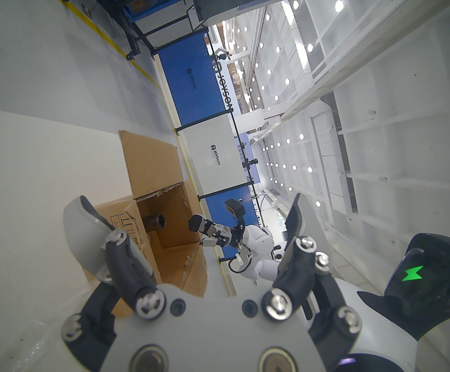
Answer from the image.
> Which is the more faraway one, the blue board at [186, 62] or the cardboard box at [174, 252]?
The blue board
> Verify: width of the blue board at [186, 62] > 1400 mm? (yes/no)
No
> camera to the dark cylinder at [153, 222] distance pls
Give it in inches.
About 20.6 in
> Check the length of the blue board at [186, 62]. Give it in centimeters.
About 148.4 cm
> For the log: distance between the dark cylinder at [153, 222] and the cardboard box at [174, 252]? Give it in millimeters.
About 136 mm
